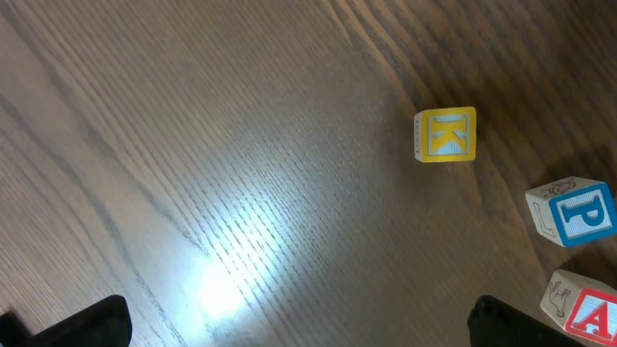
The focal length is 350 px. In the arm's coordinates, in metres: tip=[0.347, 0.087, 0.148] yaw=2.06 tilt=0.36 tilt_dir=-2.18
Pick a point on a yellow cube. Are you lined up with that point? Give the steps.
Yellow cube: at (442, 125)
Spot straight below the gripper: (333, 212)
Error right in the picture ≈ 0.064 m
Error up in the picture ≈ 0.059 m
Picture right, in the arm's axes = (cos(yaw), sin(yaw)) = (cos(2.06), sin(2.06)) = (-0.470, 0.883)
Picture up, in the arm's axes = (-sin(yaw), cos(yaw)) = (-0.883, -0.470)
Move = error right · picture right + error up · picture up = 0.064 · (-0.470, 0.883) + 0.059 · (-0.883, -0.470) = (-0.082, 0.029) m
Target = tip + move = (0.347, 0.087) + (-0.082, 0.029) = (0.265, 0.116) m
Distance to move = √((-0.082)² + 0.029²) = 0.087 m
Lined up (within 0.02 m)? 0.087 ≥ 0.02, so no
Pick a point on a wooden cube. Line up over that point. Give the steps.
Wooden cube: at (586, 306)
Spot straight below the gripper: (333, 212)
Error right in the picture ≈ 0.148 m
Error up in the picture ≈ -0.044 m
Picture right, in the arm's axes = (cos(yaw), sin(yaw)) = (cos(2.06), sin(2.06)) = (-0.470, 0.883)
Picture up, in the arm's axes = (-sin(yaw), cos(yaw)) = (-0.883, -0.470)
Move = error right · picture right + error up · picture up = 0.148 · (-0.470, 0.883) + (-0.044) · (-0.883, -0.470) = (-0.031, 0.151) m
Target = tip + move = (0.347, 0.087) + (-0.031, 0.151) = (0.316, 0.238) m
Distance to move = √((-0.031)² + 0.151²) = 0.154 m
Already lined up (within 0.02 m)? 0.154 ≥ 0.02, so no
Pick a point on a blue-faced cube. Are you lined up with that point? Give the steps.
Blue-faced cube: at (571, 205)
Spot straight below the gripper: (333, 212)
Error right in the picture ≈ 0.135 m
Error up in the picture ≈ 0.014 m
Picture right, in the arm's axes = (cos(yaw), sin(yaw)) = (cos(2.06), sin(2.06)) = (-0.470, 0.883)
Picture up, in the arm's axes = (-sin(yaw), cos(yaw)) = (-0.883, -0.470)
Move = error right · picture right + error up · picture up = 0.135 · (-0.470, 0.883) + 0.014 · (-0.883, -0.470) = (-0.076, 0.113) m
Target = tip + move = (0.347, 0.087) + (-0.076, 0.113) = (0.271, 0.200) m
Distance to move = √((-0.076)² + 0.113²) = 0.136 m
Lined up (within 0.02 m)? 0.136 ≥ 0.02, so no
